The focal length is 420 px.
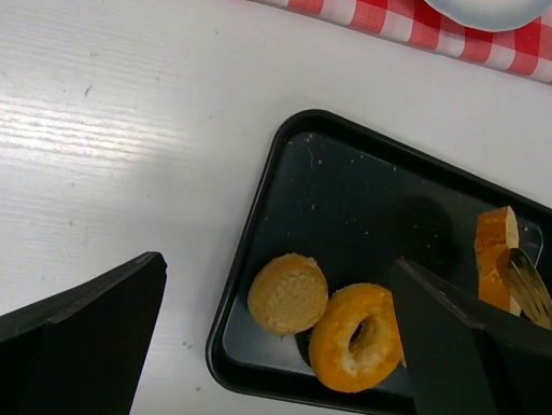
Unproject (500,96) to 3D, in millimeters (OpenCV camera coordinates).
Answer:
(225, -111, 414)

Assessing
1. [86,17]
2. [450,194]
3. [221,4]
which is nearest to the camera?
[86,17]

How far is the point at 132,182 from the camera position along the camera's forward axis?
0.33 metres

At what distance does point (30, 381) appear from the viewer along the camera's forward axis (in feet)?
0.25

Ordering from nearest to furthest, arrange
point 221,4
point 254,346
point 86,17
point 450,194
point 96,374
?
1. point 96,374
2. point 86,17
3. point 221,4
4. point 254,346
5. point 450,194

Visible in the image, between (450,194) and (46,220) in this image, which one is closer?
(46,220)

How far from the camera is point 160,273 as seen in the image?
0.496 ft

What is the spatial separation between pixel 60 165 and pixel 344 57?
0.24m

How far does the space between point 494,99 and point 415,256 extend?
6.87 inches

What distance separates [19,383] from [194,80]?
29.2 centimetres

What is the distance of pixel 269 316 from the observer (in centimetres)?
32.9

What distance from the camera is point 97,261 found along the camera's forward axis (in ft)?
1.07

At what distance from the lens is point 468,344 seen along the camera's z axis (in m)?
0.09

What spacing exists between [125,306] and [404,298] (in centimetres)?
8.5

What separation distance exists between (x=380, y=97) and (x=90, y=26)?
0.784 feet

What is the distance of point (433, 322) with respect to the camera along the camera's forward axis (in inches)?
4.19

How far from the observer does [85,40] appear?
0.31 meters

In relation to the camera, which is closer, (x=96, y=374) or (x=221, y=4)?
(x=96, y=374)

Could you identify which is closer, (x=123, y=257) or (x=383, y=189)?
(x=123, y=257)

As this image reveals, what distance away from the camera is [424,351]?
11.3cm

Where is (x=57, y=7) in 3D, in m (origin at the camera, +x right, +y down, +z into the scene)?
(-0.154, -0.141, 0.304)

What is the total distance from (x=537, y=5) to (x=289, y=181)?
0.886 ft

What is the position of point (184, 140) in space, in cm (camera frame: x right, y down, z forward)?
(-7.1, -5.2, 33.6)
